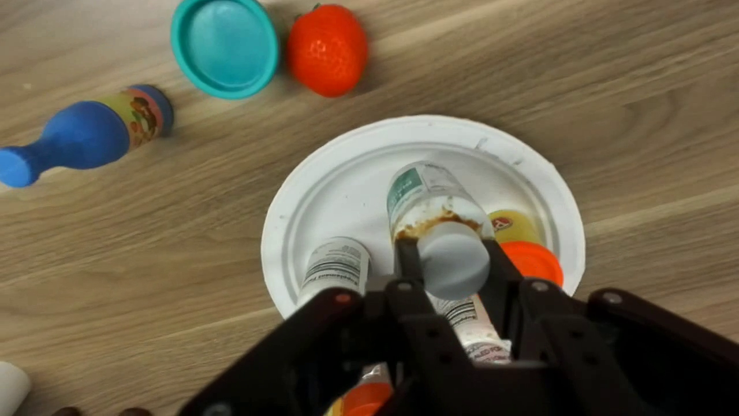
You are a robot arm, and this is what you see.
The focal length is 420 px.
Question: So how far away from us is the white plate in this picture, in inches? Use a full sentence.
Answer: The range from the camera to the white plate is 11.2 in.

